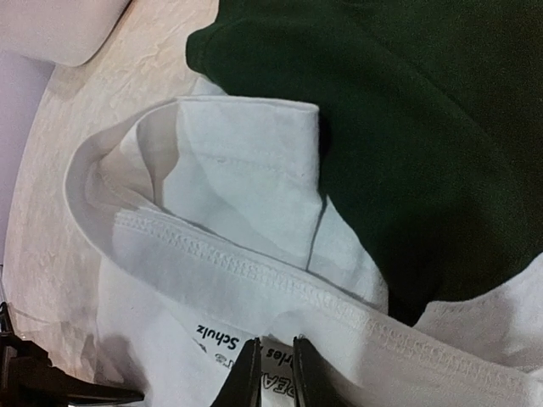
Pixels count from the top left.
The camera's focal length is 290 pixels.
Point (104, 161) or point (389, 54), which one's closer? point (389, 54)
Point (153, 300) or point (259, 240): which one is nearer the camera? point (259, 240)
How far does the camera sit from point (116, 25) in cm? Number only. 25.9
What's the range from the camera to point (347, 43) in cm? Number only. 9.0
How far from the camera would you say point (321, 108) is in cm? Number only. 9.6
